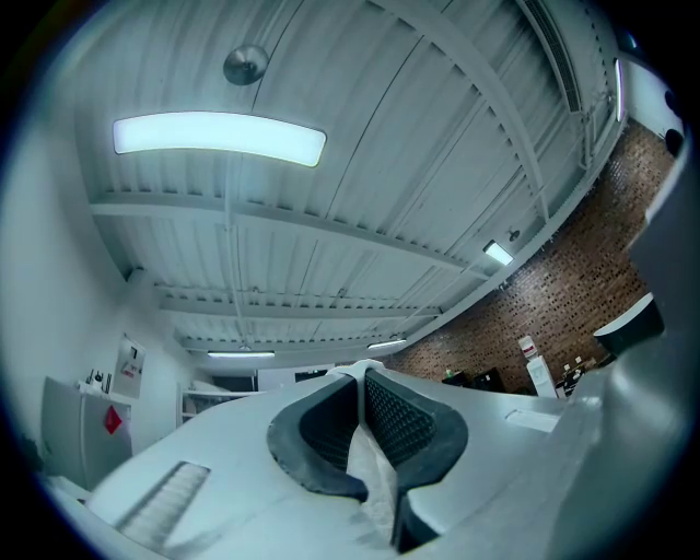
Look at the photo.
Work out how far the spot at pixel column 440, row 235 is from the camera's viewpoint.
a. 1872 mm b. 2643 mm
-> a.
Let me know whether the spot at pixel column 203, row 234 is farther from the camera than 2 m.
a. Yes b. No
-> b.
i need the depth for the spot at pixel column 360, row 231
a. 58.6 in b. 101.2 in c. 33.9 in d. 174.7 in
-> a.
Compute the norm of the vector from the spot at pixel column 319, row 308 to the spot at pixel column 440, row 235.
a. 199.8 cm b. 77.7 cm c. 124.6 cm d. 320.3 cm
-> a.
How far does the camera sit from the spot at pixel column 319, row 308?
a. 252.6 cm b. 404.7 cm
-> a.
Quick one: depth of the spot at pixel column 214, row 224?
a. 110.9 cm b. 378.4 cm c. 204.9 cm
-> a.
